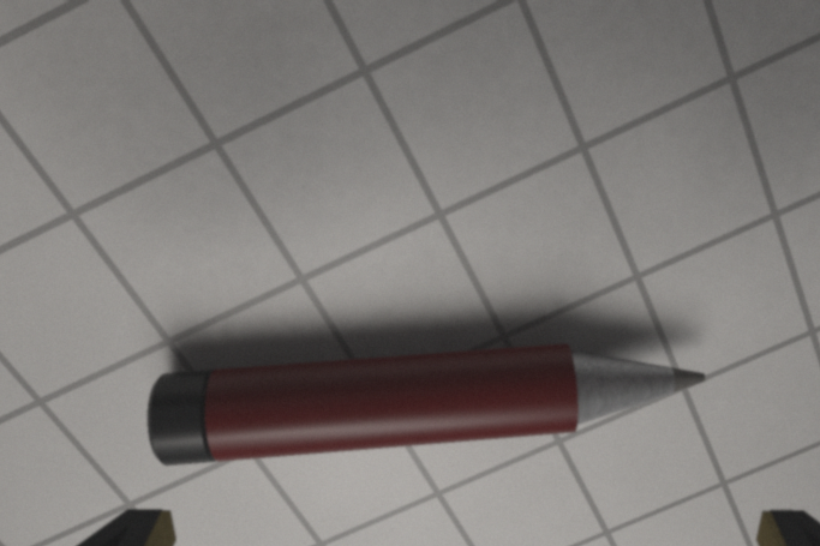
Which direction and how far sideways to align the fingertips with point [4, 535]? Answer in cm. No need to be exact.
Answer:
The sideways correction needed to align the end effector with point [4, 535] is 10 cm left.
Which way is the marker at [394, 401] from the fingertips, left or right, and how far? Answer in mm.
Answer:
For the fingers to line up with the marker at [394, 401], the hand should shift 15 mm left.
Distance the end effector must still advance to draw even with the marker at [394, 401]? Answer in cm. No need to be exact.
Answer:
The along-axis distance from the fingertips to the marker at [394, 401] works out to 4 cm.
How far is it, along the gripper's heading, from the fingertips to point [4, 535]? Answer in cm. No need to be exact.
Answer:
The along-axis distance from the fingertips to point [4, 535] works out to 5 cm.
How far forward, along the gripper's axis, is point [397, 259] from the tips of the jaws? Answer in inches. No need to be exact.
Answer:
Point [397, 259] lies ahead of the gripper tips, along the gripper axis, by 2 in.
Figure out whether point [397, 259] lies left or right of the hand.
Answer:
With the gripper as reference, point [397, 259] sits to the left.
